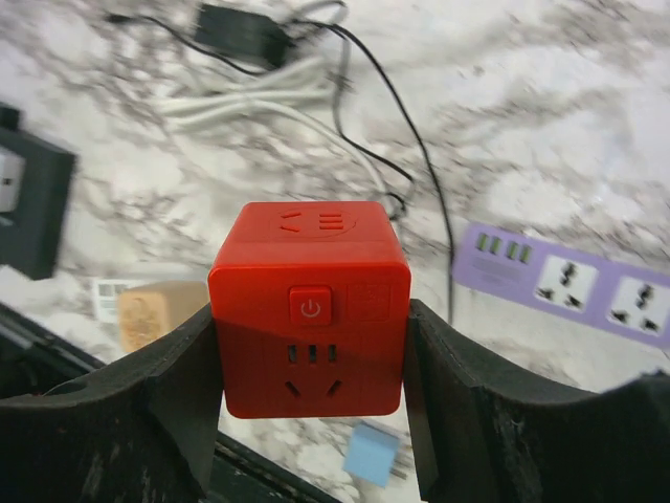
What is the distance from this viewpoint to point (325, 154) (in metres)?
0.374

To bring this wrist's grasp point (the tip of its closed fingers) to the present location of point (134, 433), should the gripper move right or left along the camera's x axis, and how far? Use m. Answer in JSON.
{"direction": "left", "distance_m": 0.028}

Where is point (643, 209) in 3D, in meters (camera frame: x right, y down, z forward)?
(0.225, -0.033, 0.298)

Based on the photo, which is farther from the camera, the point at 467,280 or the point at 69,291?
the point at 69,291

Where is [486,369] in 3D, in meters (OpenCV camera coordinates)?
(0.029, 0.023, 0.081)

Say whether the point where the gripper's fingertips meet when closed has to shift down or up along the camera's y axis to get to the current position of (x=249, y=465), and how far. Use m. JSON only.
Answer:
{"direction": "down", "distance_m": 0.211}

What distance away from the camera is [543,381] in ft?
0.236

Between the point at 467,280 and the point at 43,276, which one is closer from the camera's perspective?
the point at 467,280

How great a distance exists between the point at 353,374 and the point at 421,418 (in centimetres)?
2.8

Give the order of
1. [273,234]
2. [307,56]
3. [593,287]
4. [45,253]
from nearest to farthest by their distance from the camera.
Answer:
[273,234], [593,287], [307,56], [45,253]

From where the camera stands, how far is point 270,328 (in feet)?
0.387

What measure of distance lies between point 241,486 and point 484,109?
0.451m

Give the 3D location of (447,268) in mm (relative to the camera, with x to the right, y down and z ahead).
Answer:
(93, 12, 349)

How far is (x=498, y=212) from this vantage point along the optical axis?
13.04 inches

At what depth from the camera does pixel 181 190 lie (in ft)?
1.412

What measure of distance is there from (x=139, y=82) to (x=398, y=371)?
17.35 inches

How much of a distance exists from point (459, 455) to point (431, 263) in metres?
0.287

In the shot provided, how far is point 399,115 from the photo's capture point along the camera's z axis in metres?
0.349

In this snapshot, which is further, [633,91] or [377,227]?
[633,91]

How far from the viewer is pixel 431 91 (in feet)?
1.109

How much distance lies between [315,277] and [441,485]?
0.057 meters

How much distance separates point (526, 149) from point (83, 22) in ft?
1.581

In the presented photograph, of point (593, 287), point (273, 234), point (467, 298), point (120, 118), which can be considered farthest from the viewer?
point (120, 118)

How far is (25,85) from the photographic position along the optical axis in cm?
48.8

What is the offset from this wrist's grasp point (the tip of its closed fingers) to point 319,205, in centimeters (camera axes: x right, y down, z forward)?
(-0.1, -3.8, 0.5)

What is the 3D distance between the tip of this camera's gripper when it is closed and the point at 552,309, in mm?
221

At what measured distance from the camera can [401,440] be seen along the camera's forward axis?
1.246ft
